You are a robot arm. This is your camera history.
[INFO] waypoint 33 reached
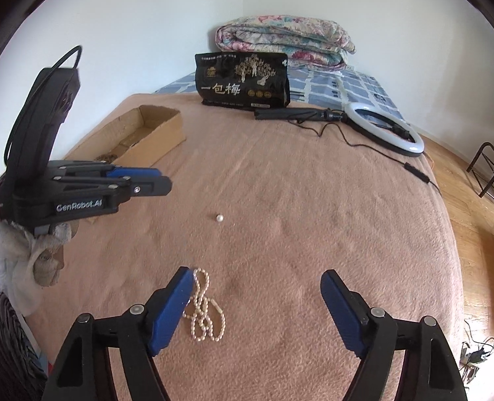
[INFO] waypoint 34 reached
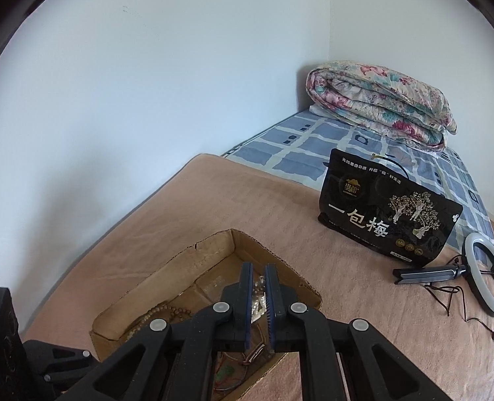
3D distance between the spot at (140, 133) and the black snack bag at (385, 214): 48.3 centimetres
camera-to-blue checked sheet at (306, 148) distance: 62.0 centimetres
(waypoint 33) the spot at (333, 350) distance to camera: 14.8 centimetres
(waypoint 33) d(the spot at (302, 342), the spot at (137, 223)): 25.7 centimetres
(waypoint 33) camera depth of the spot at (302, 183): 29.8 centimetres
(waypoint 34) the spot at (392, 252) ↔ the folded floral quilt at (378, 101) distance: 73.9 centimetres
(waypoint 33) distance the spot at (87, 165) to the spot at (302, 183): 28.2 centimetres
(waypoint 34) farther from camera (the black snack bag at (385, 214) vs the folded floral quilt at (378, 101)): The folded floral quilt
